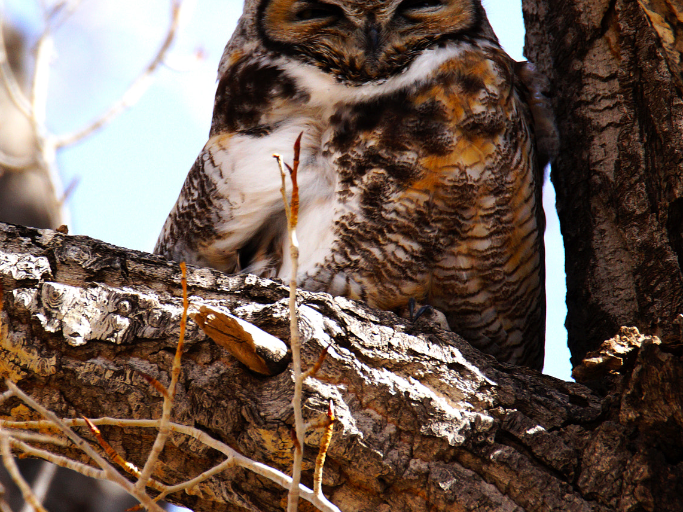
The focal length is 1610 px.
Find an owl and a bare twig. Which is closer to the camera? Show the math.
Owl: pixel (376, 210), depth ≈ 112.5 cm
Bare twig: pixel (168, 396), depth ≈ 90.7 cm
Depths: 90.7 < 112.5
Closer: bare twig
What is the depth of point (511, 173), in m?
1.12
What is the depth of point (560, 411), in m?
0.96
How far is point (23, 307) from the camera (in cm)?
95.4
